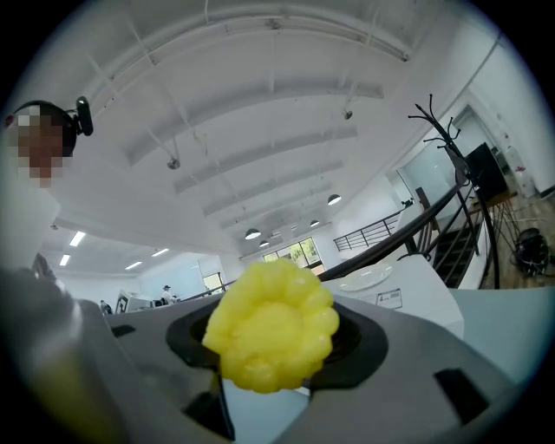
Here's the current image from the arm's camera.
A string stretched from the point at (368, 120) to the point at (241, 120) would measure 3.59 metres.
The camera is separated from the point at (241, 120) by 2.03 metres.
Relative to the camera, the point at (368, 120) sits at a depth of 2.75 metres.
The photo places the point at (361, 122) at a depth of 2.84 metres.
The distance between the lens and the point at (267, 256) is 7.53 metres.
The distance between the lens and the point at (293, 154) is 3.43 metres.
